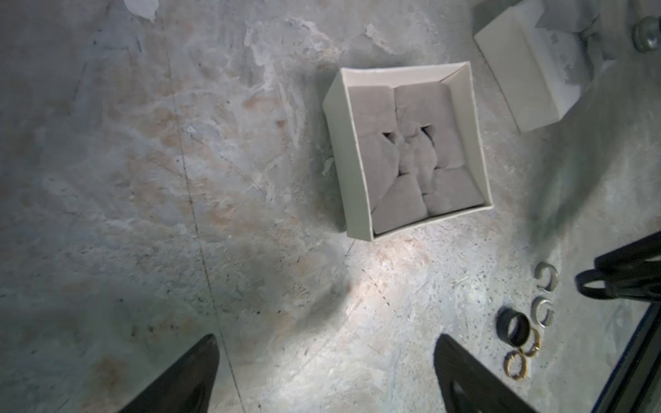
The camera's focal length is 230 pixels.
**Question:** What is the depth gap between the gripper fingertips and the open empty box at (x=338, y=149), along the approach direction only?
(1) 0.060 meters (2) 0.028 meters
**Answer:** (1)

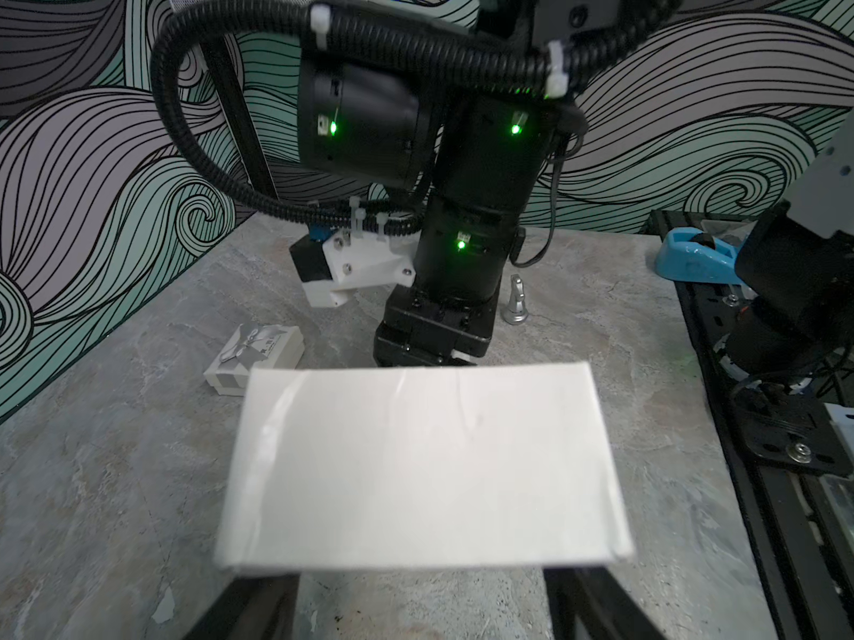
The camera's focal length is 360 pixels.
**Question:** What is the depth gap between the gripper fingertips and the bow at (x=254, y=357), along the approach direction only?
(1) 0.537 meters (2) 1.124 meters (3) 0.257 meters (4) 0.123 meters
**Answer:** (3)

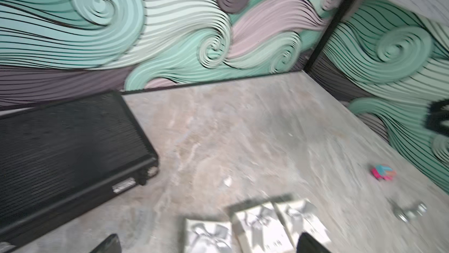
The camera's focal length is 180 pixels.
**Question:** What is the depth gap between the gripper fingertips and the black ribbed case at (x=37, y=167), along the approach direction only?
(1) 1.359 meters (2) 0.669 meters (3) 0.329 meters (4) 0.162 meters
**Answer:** (4)

